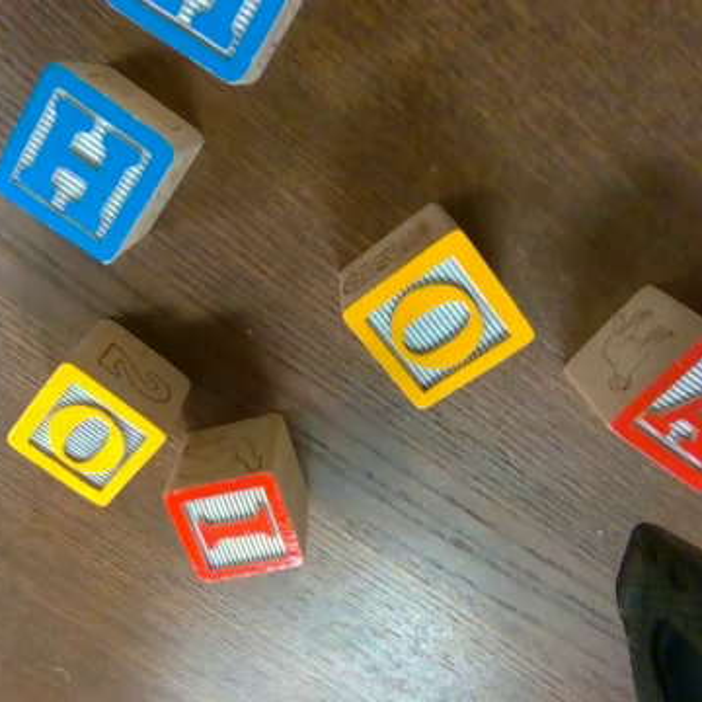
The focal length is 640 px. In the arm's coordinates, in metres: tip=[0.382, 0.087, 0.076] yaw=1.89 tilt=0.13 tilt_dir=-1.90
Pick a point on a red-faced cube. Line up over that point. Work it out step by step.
Red-faced cube: pixel (234, 496)
Going straight down, the gripper lands at: (297, 363)
Error right in the image ≈ -0.013 m
Error up in the image ≈ -0.025 m
Image right, in the arm's axes = (cos(yaw), sin(yaw)) = (cos(1.89), sin(1.89)) = (-0.314, 0.949)
Image up, in the arm's axes = (-sin(yaw), cos(yaw)) = (-0.949, -0.314)
Move = error right * image right + error up * image up = -0.013 * (-0.314, 0.949) + (-0.025) * (-0.949, -0.314) = (0.028, -0.004) m
Goal = tip + move = (0.382, 0.087) + (0.028, -0.004) = (0.410, 0.083) m
Length of the move = sqrt(0.028^2 + (-0.004)^2) = 0.028 m
Lined up already (within 0.02 m)? 0.028 >= 0.02, so no
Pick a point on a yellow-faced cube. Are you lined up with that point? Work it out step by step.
Yellow-faced cube: pixel (433, 318)
Going straight down, the gripper lands at: (297, 363)
Error right in the image ≈ 0.030 m
Error up in the image ≈ 0.024 m
Image right, in the arm's axes = (cos(yaw), sin(yaw)) = (cos(1.89), sin(1.89)) = (-0.314, 0.949)
Image up, in the arm's axes = (-sin(yaw), cos(yaw)) = (-0.949, -0.314)
Move = error right * image right + error up * image up = 0.030 * (-0.314, 0.949) + 0.024 * (-0.949, -0.314) = (-0.032, 0.021) m
Goal = tip + move = (0.382, 0.087) + (-0.032, 0.021) = (0.350, 0.108) m
Length of the move = sqrt((-0.032)^2 + 0.021^2) = 0.038 m
Lined up (within 0.02 m)? 0.038 >= 0.02, so no
